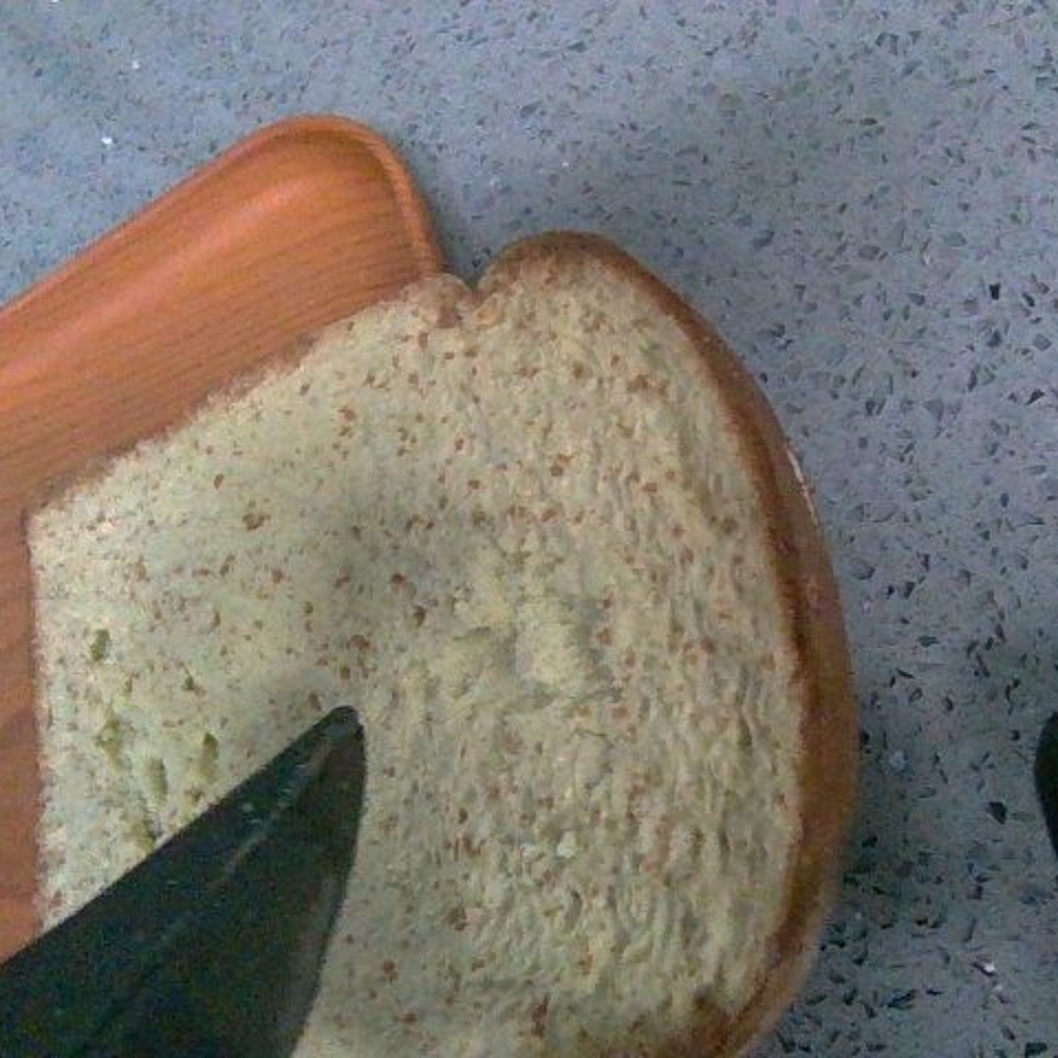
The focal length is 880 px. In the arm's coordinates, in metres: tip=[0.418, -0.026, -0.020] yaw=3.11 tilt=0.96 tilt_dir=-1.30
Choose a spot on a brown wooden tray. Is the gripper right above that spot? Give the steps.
Brown wooden tray: pixel (122, 309)
Spot straight below the gripper: (699, 736)
Offset right in the picture: about -0.137 m
Offset up in the picture: about 0.101 m
Picture right, in the arm's axes = (cos(yaw), sin(yaw)) = (cos(3.11), sin(3.11)) = (-1.000, 0.032)
Picture up, in the arm's axes = (-sin(yaw), cos(yaw)) = (-0.032, -1.000)
Move = offset right * picture right + offset up * picture up = -0.137 * (-1.000, 0.032) + 0.101 * (-0.032, -1.000) = (0.134, -0.105) m
New position = tip + move = (0.418, -0.026) + (0.134, -0.105) = (0.552, -0.131) m
Distance to move = sqrt(0.134^2 + (-0.105)^2) = 0.170 m
Lined up (within 0.02 m)? 0.170 >= 0.02, so no
